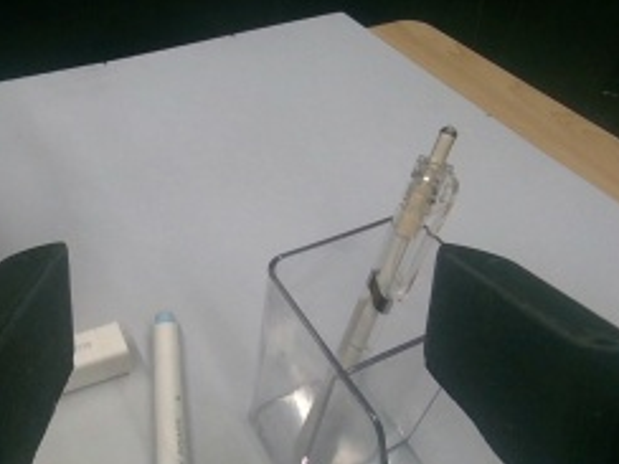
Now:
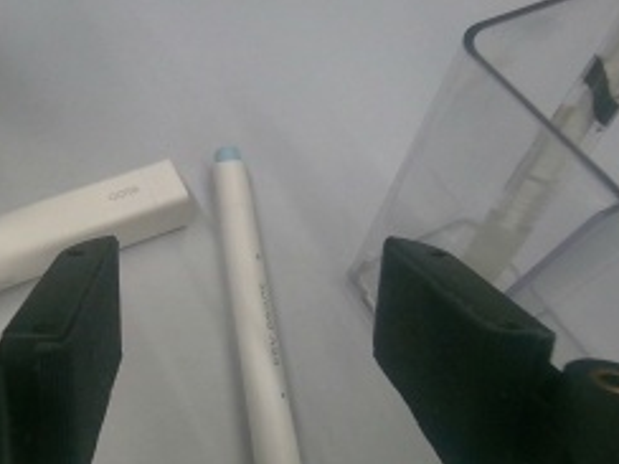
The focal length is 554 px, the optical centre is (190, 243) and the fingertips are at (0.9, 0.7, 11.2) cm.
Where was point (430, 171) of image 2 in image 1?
[277, 351]
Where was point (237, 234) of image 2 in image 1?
[164, 379]
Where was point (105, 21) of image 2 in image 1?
[85, 212]
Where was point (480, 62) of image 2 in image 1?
[275, 282]
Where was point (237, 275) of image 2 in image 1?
[160, 411]
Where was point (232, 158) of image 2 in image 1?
[167, 321]
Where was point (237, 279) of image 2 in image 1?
[160, 414]
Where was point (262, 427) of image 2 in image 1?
out of view
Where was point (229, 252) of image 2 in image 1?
[157, 393]
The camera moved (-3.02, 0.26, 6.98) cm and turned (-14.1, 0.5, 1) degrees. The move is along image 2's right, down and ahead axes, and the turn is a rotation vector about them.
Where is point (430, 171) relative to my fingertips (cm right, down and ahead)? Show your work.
Match in image 1: (277, 351)
Lens distortion: small
Corrected for the turn = (277, 351) rotated by (14.1, -0.5, -1) degrees = (271, 212)
Parallax in x = 271 - 430 = -159 px
Pixels from centre = 271 - 190 = 81 px
Depth = (focal length · move right - pixels from centre · move ahead) / parallax = (554 · (-3.02) - 81 · 6.98) / (-159) = (-1673.08 - 565.38) / (-159) = -2238.46 / (-159) = 14.1 cm
Right of the camera = (x - centre x) · depth / focal length = (430 - 190) · 14.1 / 554 = 6.1 cm
Down from the camera = (y - centre y) · depth / focal length = (171 - 243) · 14.1 / 554 = -1.8 cm
From the fingertips = (right, down, depth) - fingertips = (6.1, -1.8, 14.1) - (0.9, 0.7, 11.2) = (5.2, -2.5, 2.9) cm
Between the fingers? no
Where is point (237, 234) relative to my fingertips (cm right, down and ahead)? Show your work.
Match in image 1: (164, 379)
Lens distortion: small
Corrected for the turn = (164, 379) rotated by (14.1, -0.5, -1) degrees = (161, 241)
Parallax in x = 161 - 237 = -76 px
Pixels from centre = 161 - 190 = -29 px
Depth = (focal length · move right - pixels from centre · move ahead) / parallax = (554 · (-3.02) - (-29) · 6.98) / (-76) = (-1673.08 - (-202.42)) / (-76) = -1470.66 / (-76) = 19.4 cm
Right of the camera = (x - centre x) · depth / focal length = (237 - 190) · 19.4 / 554 = 1.6 cm
Down from the camera = (y - centre y) · depth / focal length = (234 - 243) · 19.4 / 554 = -0.3 cm
From the fingertips = (right, down, depth) - fingertips = (1.6, -0.3, 19.4) - (0.9, 0.7, 11.2) = (0.7, -1.0, 8.2) cm
Between the fingers? no
